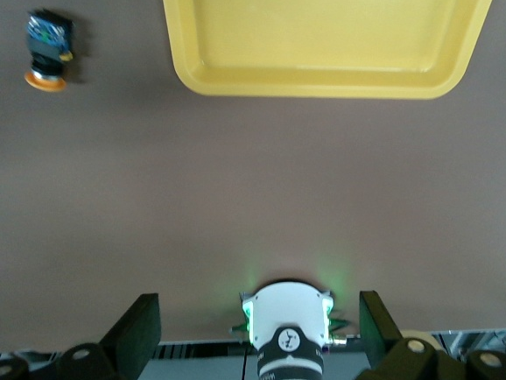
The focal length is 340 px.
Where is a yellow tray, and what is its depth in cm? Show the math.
Pixel: (261, 29)
Edge pixels: (169, 30), (480, 30)
Size in the image = 480 − 169 = 311 px
Physical size ≈ 32.9 cm
Distance = focal length × physical size ÷ size in the image = 340 × 32.9 ÷ 311 = 36.0 cm
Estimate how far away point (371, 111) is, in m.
0.443
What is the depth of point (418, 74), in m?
0.408
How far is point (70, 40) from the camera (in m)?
0.371
